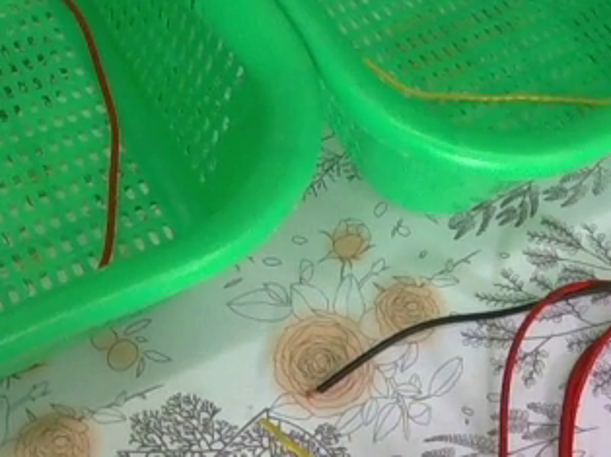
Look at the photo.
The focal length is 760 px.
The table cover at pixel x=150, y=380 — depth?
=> 28.6 cm
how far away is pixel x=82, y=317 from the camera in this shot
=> 19.4 cm
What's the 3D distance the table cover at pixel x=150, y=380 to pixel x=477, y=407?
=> 12.7 cm
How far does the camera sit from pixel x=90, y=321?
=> 19.6 cm
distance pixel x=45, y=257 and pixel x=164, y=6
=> 10.9 cm
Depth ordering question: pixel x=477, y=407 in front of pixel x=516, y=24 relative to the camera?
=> yes
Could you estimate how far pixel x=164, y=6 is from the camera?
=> 29.2 cm
